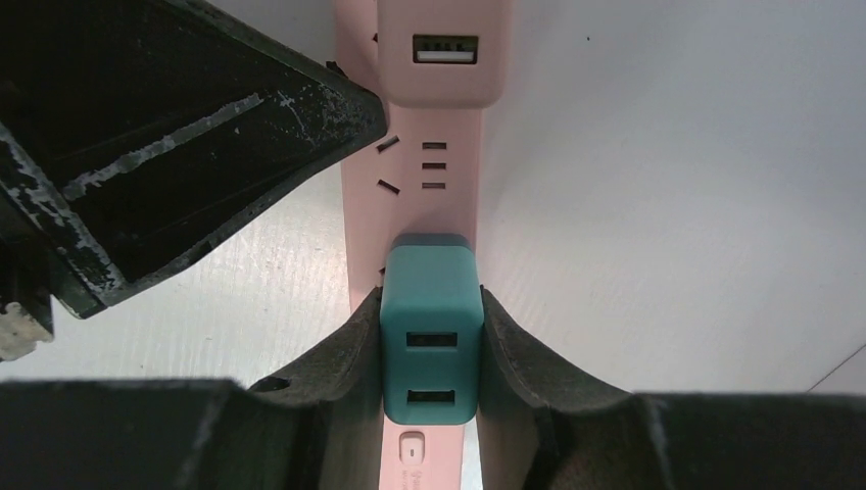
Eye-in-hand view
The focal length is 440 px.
(1) Camera-frame coordinates of the teal plug (x right, y down, z forward), in inches?
Solution: (-0.1, 0.7, 4.3)
(2) Assuming the axes x right, y down, z forward, what is the location of the pink power strip in inches relative to the camera?
Solution: (-0.1, -1.5, 3.3)
